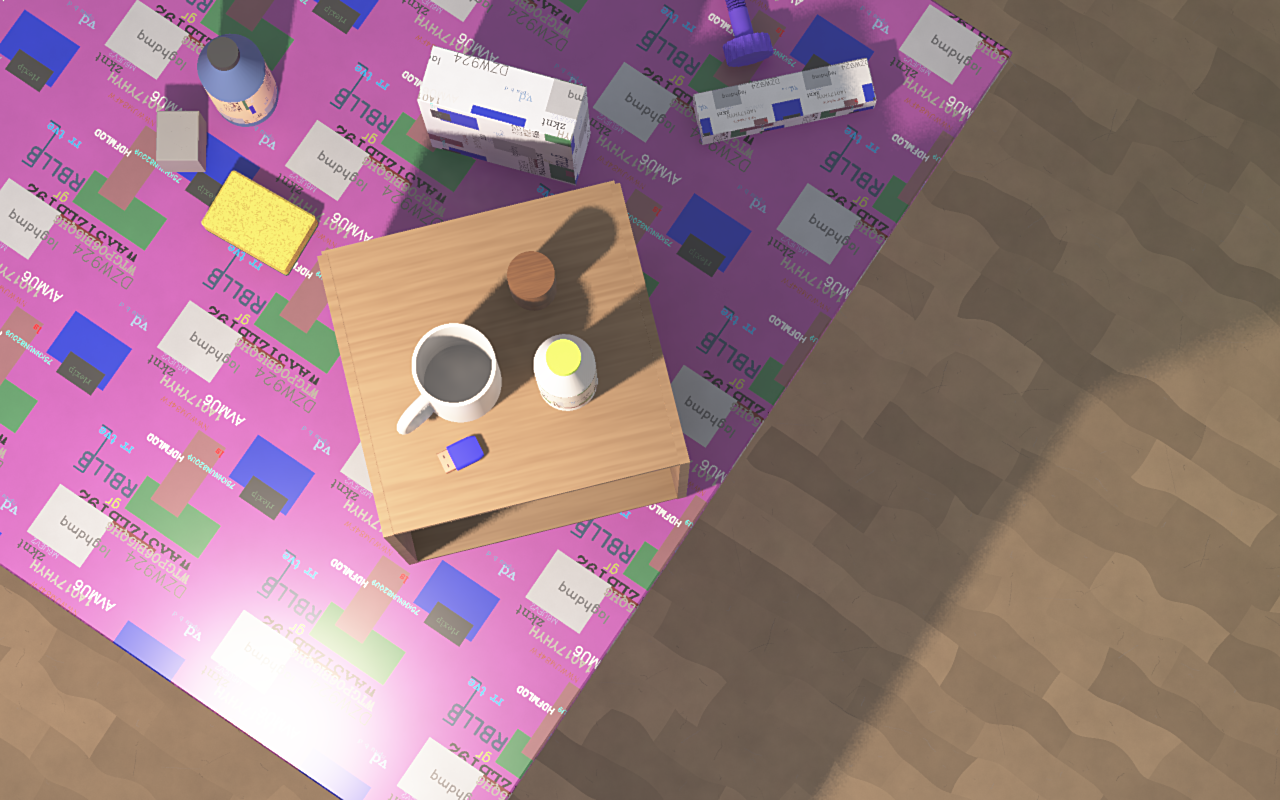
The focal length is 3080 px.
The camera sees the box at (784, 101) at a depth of three hundred six centimetres.
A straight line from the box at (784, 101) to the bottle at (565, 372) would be fifty-six centimetres long.
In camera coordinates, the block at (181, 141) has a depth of three hundred four centimetres.
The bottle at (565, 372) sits two hundred sixty-one centimetres from the camera.
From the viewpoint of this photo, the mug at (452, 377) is two hundred seventy-six centimetres away.
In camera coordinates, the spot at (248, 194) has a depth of three hundred five centimetres.
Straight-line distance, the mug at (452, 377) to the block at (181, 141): forty-six centimetres.
